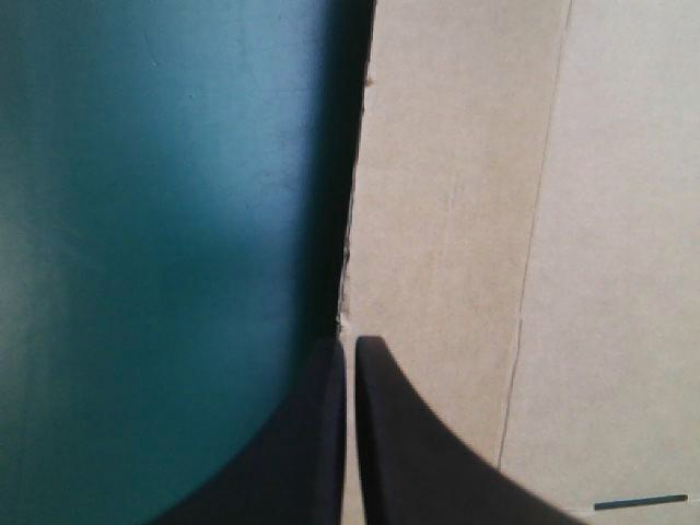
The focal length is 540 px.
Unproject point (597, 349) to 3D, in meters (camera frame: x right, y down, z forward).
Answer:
(0.111, 0.050, 0.240)

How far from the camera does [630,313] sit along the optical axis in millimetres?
243

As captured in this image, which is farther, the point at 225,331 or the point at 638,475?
the point at 638,475

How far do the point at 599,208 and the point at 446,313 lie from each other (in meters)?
0.082

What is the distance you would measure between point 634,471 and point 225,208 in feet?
0.737

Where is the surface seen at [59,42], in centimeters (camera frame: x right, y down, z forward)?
(-8.7, -5.9, 16.6)

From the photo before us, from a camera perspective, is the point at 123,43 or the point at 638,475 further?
the point at 638,475

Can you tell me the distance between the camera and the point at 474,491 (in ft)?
0.209

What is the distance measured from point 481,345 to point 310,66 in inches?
5.00

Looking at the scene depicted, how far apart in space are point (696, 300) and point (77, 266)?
26.0 centimetres

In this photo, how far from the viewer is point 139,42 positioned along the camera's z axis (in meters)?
0.173

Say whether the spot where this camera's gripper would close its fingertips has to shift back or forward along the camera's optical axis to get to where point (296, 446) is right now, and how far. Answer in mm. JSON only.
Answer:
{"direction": "back", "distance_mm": 44}

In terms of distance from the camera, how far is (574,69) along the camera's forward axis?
8.55 inches

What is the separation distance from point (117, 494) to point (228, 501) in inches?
6.07

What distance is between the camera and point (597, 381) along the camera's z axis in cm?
24.2

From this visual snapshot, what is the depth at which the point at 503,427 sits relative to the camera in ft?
0.748

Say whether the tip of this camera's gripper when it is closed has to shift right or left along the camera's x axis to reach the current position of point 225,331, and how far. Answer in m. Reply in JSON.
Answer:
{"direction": "left", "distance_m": 0.044}

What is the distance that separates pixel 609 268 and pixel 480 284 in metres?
0.064

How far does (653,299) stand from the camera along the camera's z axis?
0.805 ft

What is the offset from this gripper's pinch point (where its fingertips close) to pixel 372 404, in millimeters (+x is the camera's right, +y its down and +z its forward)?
(3, -4, -32)

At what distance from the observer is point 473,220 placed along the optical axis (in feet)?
0.692

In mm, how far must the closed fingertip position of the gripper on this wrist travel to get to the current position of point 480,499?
60

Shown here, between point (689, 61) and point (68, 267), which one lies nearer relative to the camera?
point (68, 267)

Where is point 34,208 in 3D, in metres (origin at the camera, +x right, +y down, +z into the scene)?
(-0.097, -0.009, 0.170)

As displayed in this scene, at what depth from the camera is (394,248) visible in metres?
0.201
